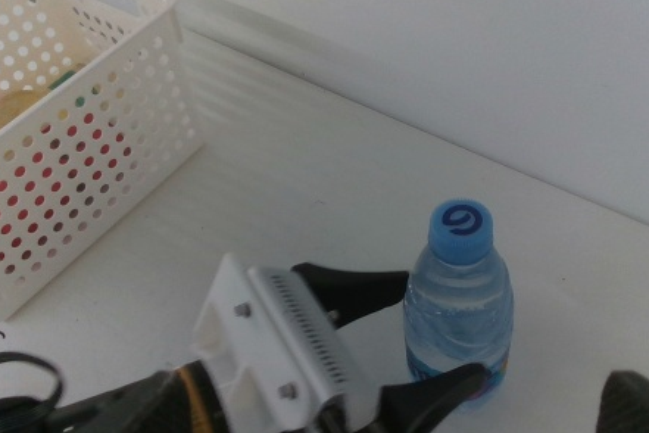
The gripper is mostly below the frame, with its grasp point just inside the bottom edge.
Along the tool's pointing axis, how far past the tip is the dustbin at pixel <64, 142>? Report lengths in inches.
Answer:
14.0 in
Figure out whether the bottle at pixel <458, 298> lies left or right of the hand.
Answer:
right
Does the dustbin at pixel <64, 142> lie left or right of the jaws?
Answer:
left
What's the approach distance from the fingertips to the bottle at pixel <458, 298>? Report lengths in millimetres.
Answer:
216 mm
